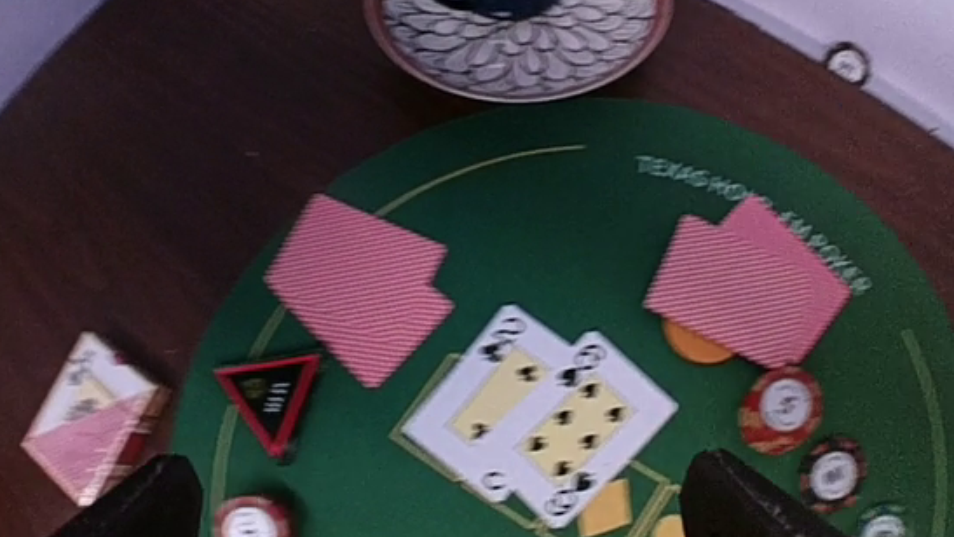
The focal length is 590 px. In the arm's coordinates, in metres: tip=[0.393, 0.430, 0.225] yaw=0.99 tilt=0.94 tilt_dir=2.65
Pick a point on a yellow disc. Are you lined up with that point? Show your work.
Yellow disc: at (700, 351)
Spot straight below the gripper: (491, 494)
Offset right in the picture ≈ 0.114 m
Offset up in the picture ≈ 0.064 m
Picture right, in the arm's axes = (cos(yaw), sin(yaw)) = (cos(0.99), sin(0.99)) = (0.549, 0.836)
Picture up, in the arm's axes = (-sin(yaw), cos(yaw)) = (-0.836, 0.549)
Move = offset right × picture right + offset up × picture up = 0.114 × (0.549, 0.836) + 0.064 × (-0.836, 0.549) = (0.009, 0.130) m
Goal = tip + move = (0.393, 0.430) + (0.009, 0.130) = (0.402, 0.560) m
Distance to move = √(0.009² + 0.130²) = 0.130 m
Lined up (within 0.02 m)? 0.130 ≥ 0.02, so no
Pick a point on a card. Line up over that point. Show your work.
Card: at (518, 353)
Spot straight below the gripper: (491, 494)
Offset right in the picture ≈ 0.017 m
Offset up in the picture ≈ 0.074 m
Picture right, in the arm's axes = (cos(yaw), sin(yaw)) = (cos(0.99), sin(0.99)) = (0.549, 0.836)
Picture up, in the arm's axes = (-sin(yaw), cos(yaw)) = (-0.836, 0.549)
Move = offset right × picture right + offset up × picture up = 0.017 × (0.549, 0.836) + 0.074 × (-0.836, 0.549) = (-0.053, 0.055) m
Goal = tip + move = (0.393, 0.430) + (-0.053, 0.055) = (0.340, 0.485) m
Distance to move = √((-0.053)² + 0.055²) = 0.076 m
Lined up already (within 0.02 m)? 0.076 ≥ 0.02, so no
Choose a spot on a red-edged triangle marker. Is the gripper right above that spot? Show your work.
Red-edged triangle marker: at (271, 391)
Spot straight below the gripper: (491, 494)
Offset right in the picture ≈ -0.115 m
Offset up in the picture ≈ 0.054 m
Picture right, in the arm's axes = (cos(yaw), sin(yaw)) = (cos(0.99), sin(0.99)) = (0.549, 0.836)
Picture up, in the arm's axes = (-sin(yaw), cos(yaw)) = (-0.836, 0.549)
Move = offset right × picture right + offset up × picture up = -0.115 × (0.549, 0.836) + 0.054 × (-0.836, 0.549) = (-0.108, -0.066) m
Goal = tip + move = (0.393, 0.430) + (-0.108, -0.066) = (0.285, 0.364) m
Distance to move = √((-0.108)² + (-0.066)²) = 0.127 m
Lined up (within 0.02 m)? 0.127 ≥ 0.02, so no
